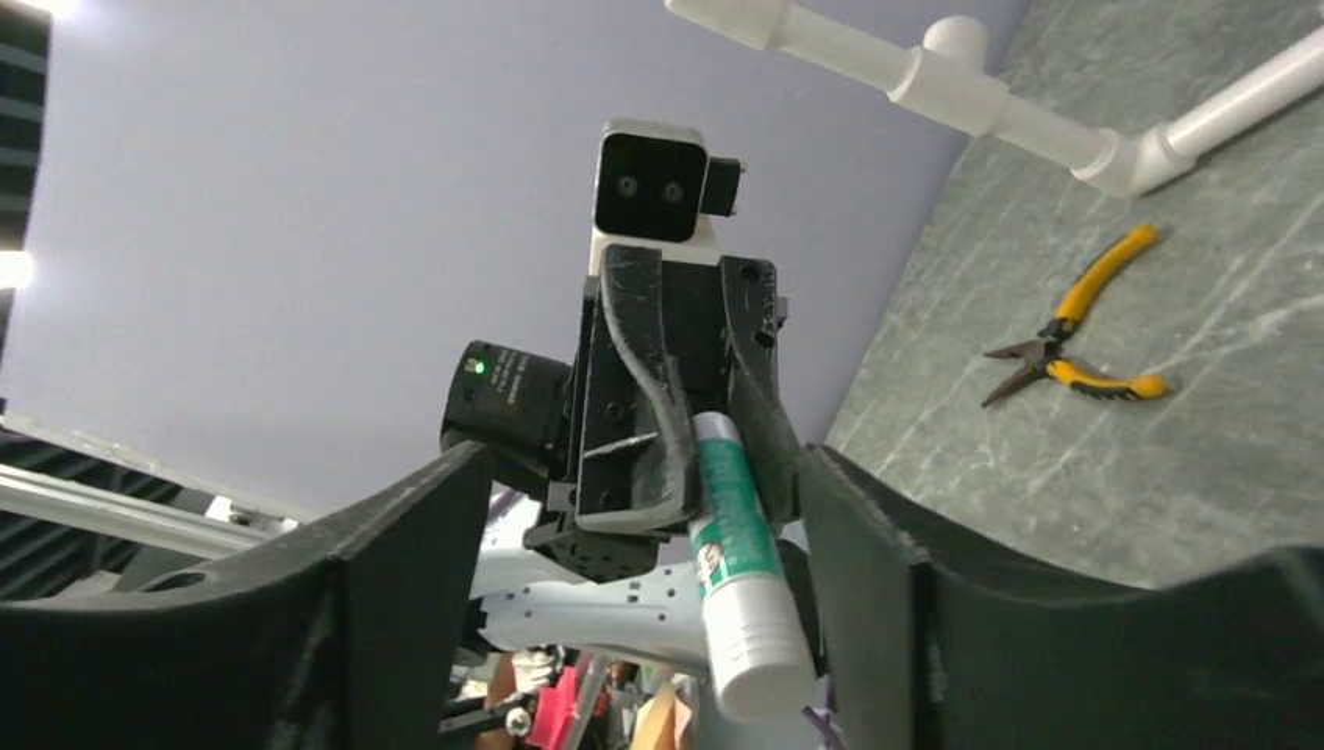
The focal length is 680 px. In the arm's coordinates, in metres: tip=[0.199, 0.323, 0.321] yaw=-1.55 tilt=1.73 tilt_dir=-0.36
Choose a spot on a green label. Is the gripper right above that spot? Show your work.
Green label: pixel (733, 542)
Going straight down, the gripper lands: right of the image
Gap right in the image ≈ -0.009 m
Gap up in the image ≈ -0.008 m
Image right, in the arm's axes = (cos(yaw), sin(yaw)) = (cos(-1.55), sin(-1.55)) = (0.021, -1.000)
Image up, in the arm's axes = (-sin(yaw), cos(yaw)) = (1.000, 0.021)
Move = gap right * image right + gap up * image up = -0.009 * (0.021, -1.000) + (-0.008) * (1.000, 0.021) = (-0.008, 0.009) m
New position = tip + move = (0.199, 0.323) + (-0.008, 0.009) = (0.191, 0.332) m
Length of the move = sqrt((-0.008)^2 + 0.009^2) = 0.012 m
Lined up (within 0.02 m)? 0.012 < 0.02, so yes
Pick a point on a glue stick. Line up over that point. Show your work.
Glue stick: pixel (761, 660)
Going straight down, the gripper lands: right of the image
Gap right in the image ≈ -0.011 m
Gap up in the image ≈ -0.036 m
Image right, in the arm's axes = (cos(yaw), sin(yaw)) = (cos(-1.55), sin(-1.55)) = (0.021, -1.000)
Image up, in the arm's axes = (-sin(yaw), cos(yaw)) = (1.000, 0.021)
Move = gap right * image right + gap up * image up = -0.011 * (0.021, -1.000) + (-0.036) * (1.000, 0.021) = (-0.036, 0.010) m
New position = tip + move = (0.199, 0.323) + (-0.036, 0.010) = (0.163, 0.333) m
Length of the move = sqrt((-0.036)^2 + 0.010^2) = 0.037 m
Lined up to begin with (within 0.02 m)? 0.037 >= 0.02, so no
